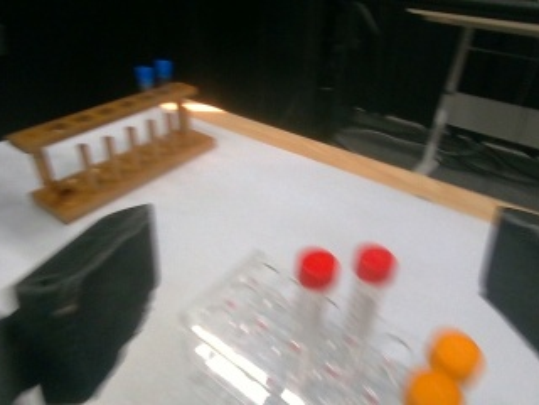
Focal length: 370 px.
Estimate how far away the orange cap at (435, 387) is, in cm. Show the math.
Real size ≈ 1.9 cm
Opposite edges: (408, 387), (457, 387)
Apparent size = 457 - 408 = 49 px
Depth = focal length × real size / apparent size = 370 × 1.9 / 49 = 14.3 cm
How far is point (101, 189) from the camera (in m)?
0.42
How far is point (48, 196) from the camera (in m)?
0.41
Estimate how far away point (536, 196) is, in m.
1.68
